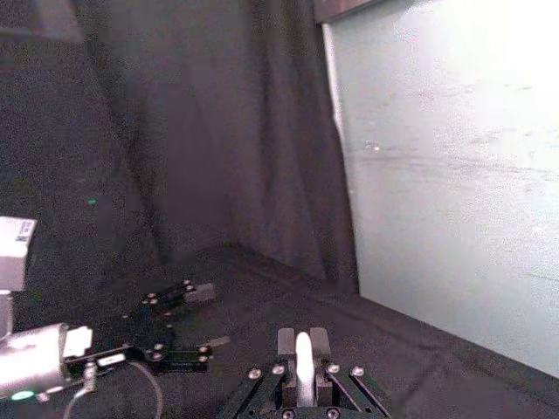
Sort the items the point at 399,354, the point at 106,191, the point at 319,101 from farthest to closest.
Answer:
the point at 319,101
the point at 106,191
the point at 399,354

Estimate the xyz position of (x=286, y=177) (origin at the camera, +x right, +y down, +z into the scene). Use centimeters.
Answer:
(2.0, -8.2, 87.9)

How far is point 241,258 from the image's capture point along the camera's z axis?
30.36 inches

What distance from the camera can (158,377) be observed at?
1.484 ft

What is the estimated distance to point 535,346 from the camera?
25.86 inches

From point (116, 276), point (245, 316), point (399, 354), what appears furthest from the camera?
point (116, 276)

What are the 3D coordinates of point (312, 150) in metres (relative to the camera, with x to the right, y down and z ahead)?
(0.083, -0.148, 0.858)

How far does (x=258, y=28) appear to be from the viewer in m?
0.771

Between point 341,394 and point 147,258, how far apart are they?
74.7 cm

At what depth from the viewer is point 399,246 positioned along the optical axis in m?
0.835

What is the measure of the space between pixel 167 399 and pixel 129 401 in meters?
0.051

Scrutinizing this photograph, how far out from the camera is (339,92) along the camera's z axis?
0.839 meters

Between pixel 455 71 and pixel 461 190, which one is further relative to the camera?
pixel 461 190

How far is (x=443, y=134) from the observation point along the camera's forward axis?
0.671m

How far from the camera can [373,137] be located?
0.802 metres

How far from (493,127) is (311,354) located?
2.028 feet

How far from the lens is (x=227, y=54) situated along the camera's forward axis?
0.761 meters

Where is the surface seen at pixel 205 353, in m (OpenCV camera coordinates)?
(-0.071, 0.139, 0.330)

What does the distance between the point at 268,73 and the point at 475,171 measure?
0.492 m

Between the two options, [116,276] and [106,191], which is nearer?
[106,191]

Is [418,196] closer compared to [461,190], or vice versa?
[461,190]

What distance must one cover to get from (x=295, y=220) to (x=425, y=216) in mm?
321

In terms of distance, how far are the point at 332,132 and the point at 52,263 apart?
2.206 feet
